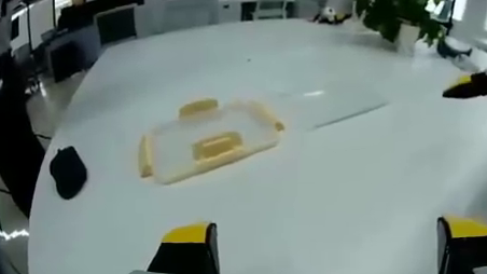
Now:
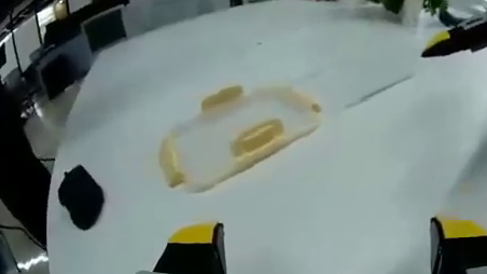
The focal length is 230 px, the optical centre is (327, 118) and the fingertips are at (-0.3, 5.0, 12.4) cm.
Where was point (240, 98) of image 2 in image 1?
[214, 110]
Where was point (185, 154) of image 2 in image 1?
[159, 151]
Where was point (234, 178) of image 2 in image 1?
[195, 178]
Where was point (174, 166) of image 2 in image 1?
[147, 160]
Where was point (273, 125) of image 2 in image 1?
[231, 138]
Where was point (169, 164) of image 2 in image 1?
[144, 157]
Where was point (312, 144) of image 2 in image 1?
[271, 158]
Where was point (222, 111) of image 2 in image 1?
[196, 119]
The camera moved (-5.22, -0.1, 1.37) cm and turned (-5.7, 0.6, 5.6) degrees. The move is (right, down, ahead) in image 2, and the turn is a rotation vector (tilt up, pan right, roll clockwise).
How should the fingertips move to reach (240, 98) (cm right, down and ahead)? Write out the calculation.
In image 1: (214, 110)
Lens distortion: too large to triangulate
Estimated depth: about 29.7 cm
Right of the camera: about -11.9 cm
Down from the camera: about -2.7 cm
Offset = (right, down, depth) - fingertips = (-11.9, -2.7, 29.7) - (-0.3, 5.0, 12.4) = (-11.6, -7.7, 17.3) cm
Is that point where the fingertips would close? no
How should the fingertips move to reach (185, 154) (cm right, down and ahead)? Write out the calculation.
In image 1: (159, 151)
Lens distortion: too large to triangulate
Estimated depth: about 22.6 cm
Right of the camera: about -16.4 cm
Down from the camera: about 4.2 cm
Offset = (right, down, depth) - fingertips = (-16.4, 4.2, 22.6) - (-0.3, 5.0, 12.4) = (-16.1, -0.8, 10.2) cm
Is that point where the fingertips would close? no
